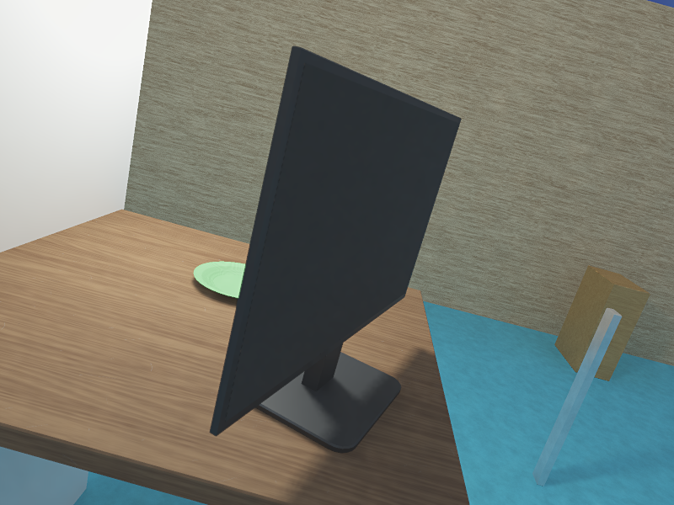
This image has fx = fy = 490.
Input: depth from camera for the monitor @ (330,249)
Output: 527mm
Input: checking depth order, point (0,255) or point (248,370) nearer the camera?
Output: point (248,370)
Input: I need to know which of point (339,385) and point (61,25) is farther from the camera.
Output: point (61,25)
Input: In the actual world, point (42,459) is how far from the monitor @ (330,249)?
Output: 1125mm
